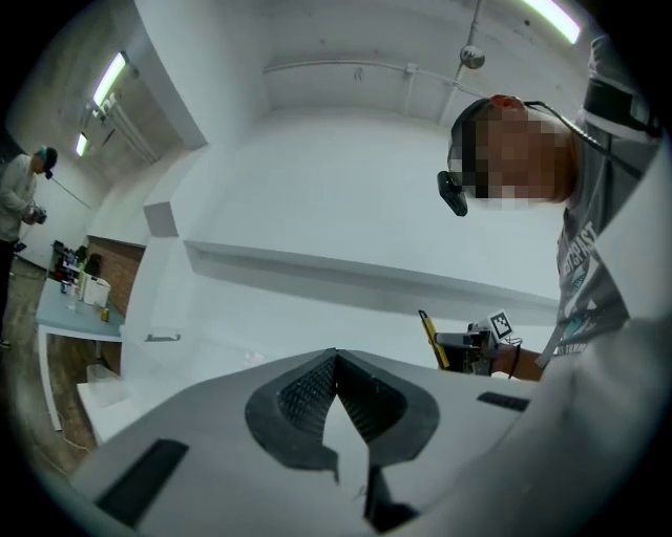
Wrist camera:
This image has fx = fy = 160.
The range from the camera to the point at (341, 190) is 72.4 cm.
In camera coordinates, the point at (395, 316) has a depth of 66.6 cm.
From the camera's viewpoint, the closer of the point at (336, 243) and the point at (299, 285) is the point at (336, 243).
